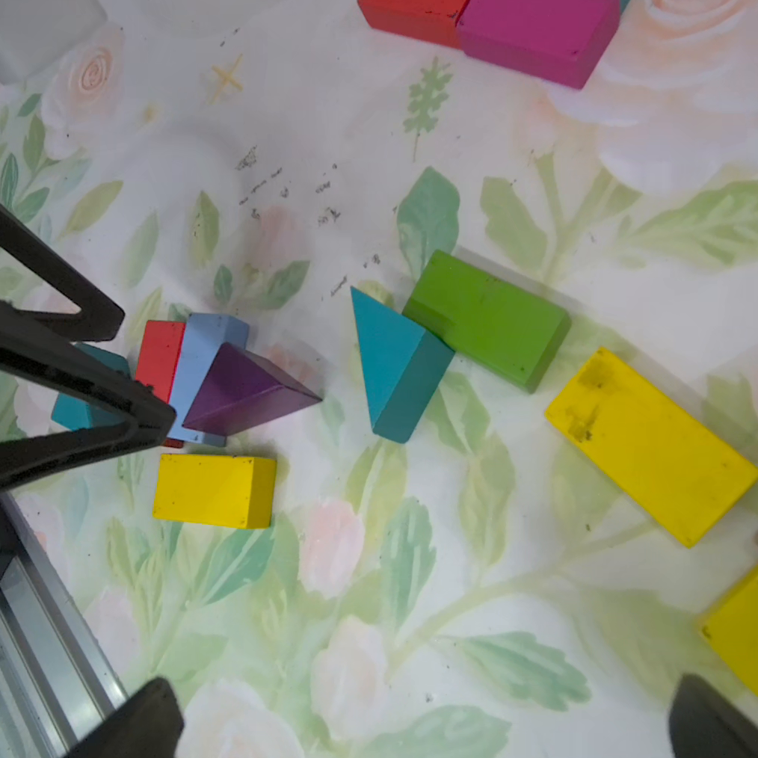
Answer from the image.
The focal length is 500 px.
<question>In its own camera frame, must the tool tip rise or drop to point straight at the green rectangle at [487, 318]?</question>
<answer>Up</answer>
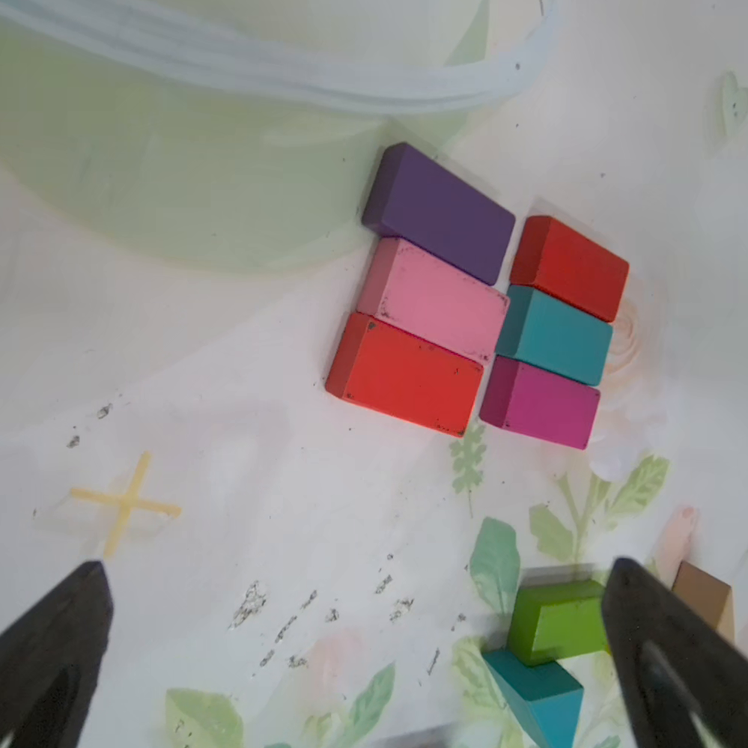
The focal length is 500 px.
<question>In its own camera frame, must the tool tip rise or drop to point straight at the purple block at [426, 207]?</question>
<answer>Up</answer>
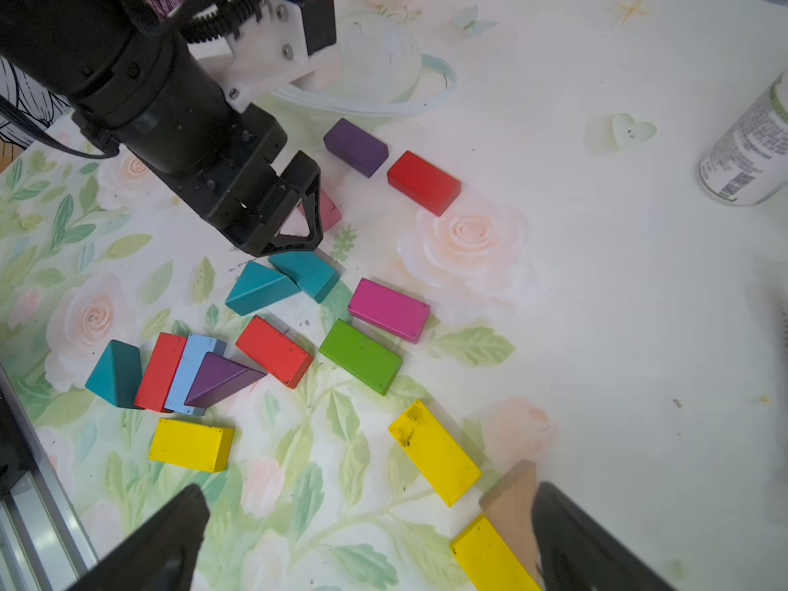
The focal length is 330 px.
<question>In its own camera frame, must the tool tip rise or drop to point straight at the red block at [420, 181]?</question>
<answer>Up</answer>
